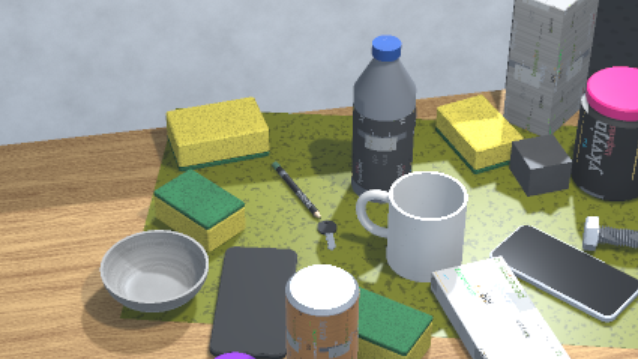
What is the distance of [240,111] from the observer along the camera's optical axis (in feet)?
5.220

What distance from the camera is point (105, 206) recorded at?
4.986 feet

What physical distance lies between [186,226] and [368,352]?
0.263 m

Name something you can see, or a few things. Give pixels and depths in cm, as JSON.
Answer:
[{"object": "box", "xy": [550, 48], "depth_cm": 154.6}, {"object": "bowl", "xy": [155, 271], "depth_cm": 143.1}, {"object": "sponge", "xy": [476, 132], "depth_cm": 156.7}, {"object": "can", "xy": [322, 334], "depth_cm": 123.3}]

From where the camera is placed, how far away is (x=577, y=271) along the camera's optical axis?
56.19 inches

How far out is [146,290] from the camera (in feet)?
4.620

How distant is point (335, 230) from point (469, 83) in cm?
60.5

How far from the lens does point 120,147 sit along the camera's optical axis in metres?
1.602

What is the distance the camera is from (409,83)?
1.454m

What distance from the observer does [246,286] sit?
4.619 feet

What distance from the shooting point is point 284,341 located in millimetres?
1346

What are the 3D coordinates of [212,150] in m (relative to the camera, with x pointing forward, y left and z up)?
(1.560, 0.119, 0.032)

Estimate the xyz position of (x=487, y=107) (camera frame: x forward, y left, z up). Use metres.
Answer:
(1.605, -0.192, 0.082)
